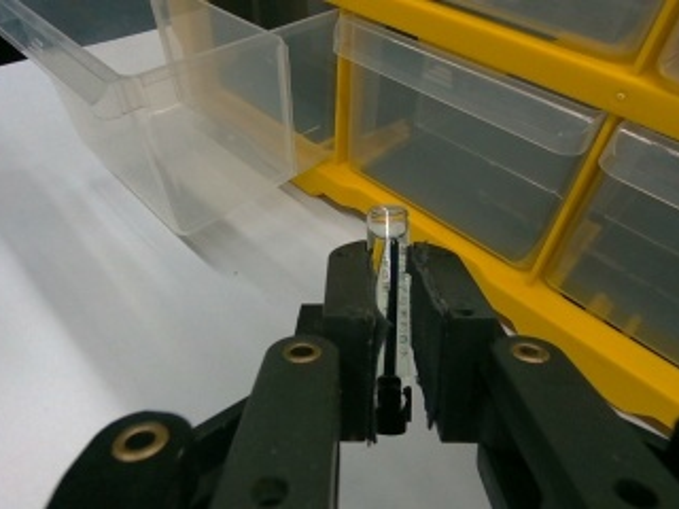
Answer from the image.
From the camera, how far is pixel column 399, row 312, in mm?
87 millimeters

Please tell me the depth of pixel column 605, row 304 as seen from the camera. Use mm.
181 millimeters

Can you see whether pixel column 463, row 126 or pixel column 315, row 187 is farther from the camera?
pixel column 315, row 187

